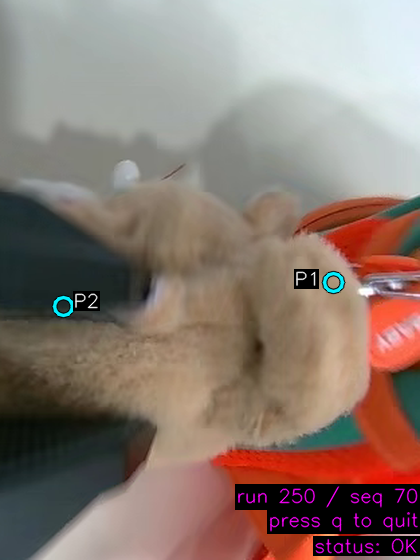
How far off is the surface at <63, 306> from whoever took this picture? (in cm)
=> 6.6 centimetres
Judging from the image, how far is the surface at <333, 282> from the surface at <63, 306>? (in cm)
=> 4.6 centimetres
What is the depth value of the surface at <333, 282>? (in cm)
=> 9.0 centimetres
